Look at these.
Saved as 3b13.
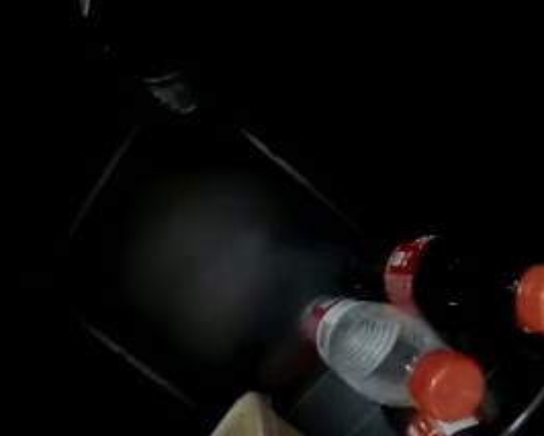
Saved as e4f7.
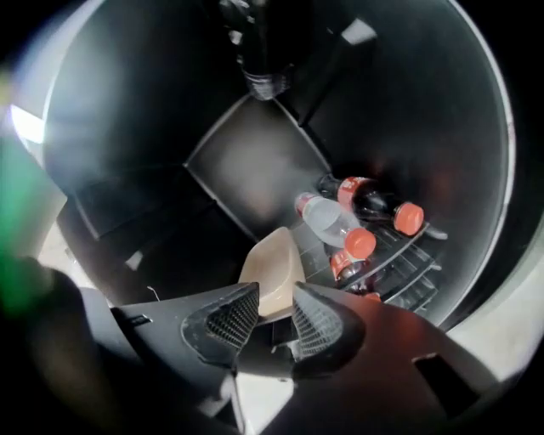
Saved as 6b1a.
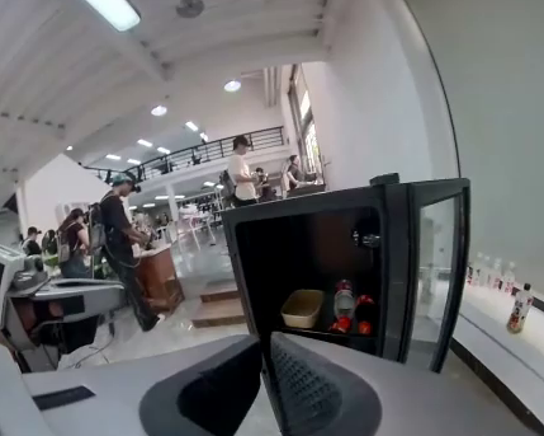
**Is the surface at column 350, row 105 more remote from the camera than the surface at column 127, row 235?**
yes

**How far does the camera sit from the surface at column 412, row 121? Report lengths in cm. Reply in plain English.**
Its depth is about 124.6 centimeters.

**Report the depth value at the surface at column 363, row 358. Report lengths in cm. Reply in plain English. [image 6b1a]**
About 6.5 centimeters from the camera.

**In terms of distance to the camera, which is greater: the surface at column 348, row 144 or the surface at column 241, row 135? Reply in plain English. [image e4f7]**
I'd go with the surface at column 241, row 135.

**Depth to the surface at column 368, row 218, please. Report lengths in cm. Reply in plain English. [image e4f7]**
That's 16.3 centimeters.

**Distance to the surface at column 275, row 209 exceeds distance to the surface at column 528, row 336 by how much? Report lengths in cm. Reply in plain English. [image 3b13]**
24.6 centimeters behind.

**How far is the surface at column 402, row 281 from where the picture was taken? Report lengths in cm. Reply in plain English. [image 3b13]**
Close to 21.1 centimeters.

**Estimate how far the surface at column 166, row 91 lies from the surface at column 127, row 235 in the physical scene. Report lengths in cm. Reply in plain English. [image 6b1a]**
approx 222.2 centimeters

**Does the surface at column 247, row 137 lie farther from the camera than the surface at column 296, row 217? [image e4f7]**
no

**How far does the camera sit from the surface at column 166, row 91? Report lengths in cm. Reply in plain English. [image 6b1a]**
244.6 centimeters.

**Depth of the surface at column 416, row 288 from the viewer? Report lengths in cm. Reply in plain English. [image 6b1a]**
Its depth is about 27.7 centimeters.

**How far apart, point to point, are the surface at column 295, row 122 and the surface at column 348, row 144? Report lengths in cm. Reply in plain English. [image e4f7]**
Around 17.2 centimeters.

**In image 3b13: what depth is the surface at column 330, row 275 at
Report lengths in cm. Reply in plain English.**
Roughly 35.9 centimeters from the viewpoint.

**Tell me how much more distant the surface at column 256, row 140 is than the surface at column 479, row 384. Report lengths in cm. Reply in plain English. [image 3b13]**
Around 26.0 centimeters, I think.

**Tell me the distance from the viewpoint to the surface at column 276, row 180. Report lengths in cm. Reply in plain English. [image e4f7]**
Looks like 34.3 centimeters.

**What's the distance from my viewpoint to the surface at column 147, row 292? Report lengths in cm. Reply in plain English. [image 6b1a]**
Roughly 248.8 centimeters from the viewpoint.

